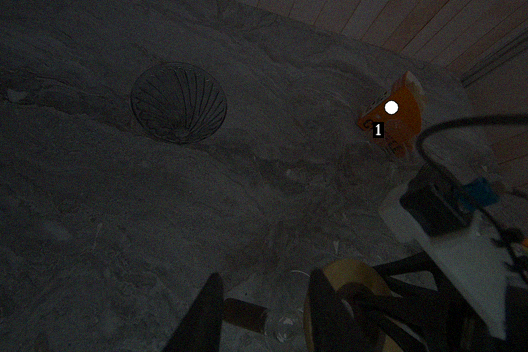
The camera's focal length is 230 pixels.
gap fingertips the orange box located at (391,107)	0.427 meters
